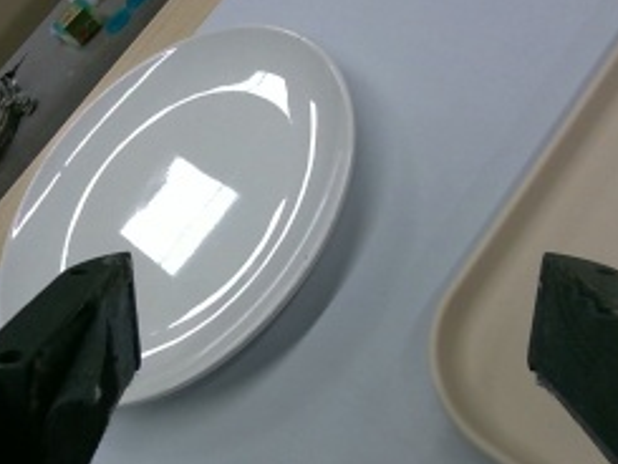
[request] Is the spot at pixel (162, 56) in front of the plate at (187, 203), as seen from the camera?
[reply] no
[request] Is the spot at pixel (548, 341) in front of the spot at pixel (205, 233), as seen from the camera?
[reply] yes
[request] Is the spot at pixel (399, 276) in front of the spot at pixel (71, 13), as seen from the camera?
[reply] yes
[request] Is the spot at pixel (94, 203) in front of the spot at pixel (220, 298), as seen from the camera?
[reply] no
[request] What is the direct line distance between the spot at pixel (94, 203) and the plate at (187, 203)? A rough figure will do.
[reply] Approximately 3 inches.
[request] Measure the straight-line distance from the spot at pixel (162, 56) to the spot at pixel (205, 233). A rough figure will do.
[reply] Looks like 5 inches.
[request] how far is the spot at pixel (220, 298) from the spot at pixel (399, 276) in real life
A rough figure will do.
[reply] Looks like 3 inches.
